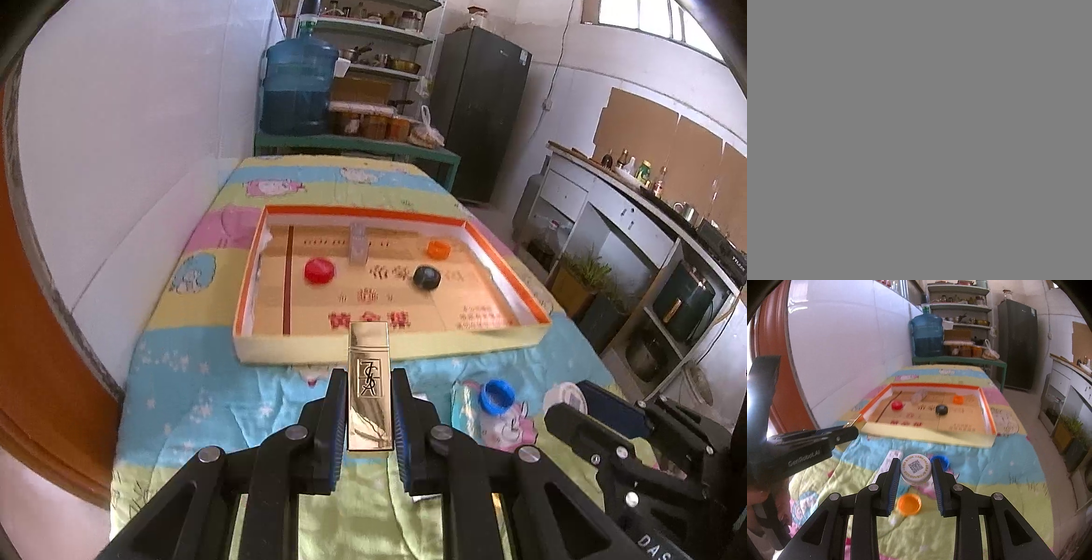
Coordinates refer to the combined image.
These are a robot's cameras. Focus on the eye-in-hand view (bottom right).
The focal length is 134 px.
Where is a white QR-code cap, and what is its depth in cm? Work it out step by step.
Position in the image: (915, 471)
Opposite edges: (915, 453), (916, 486)
Size in pixels = √((916 - 915)² + (486 - 453)²) = 33 px
Physical size ≈ 3.1 cm
Distance from the camera = focal length · physical size / size in pixels = 134 · 3.1 / 33 = 12.6 cm
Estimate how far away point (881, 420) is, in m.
0.318
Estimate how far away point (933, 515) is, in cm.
14.4
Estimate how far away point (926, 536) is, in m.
0.122
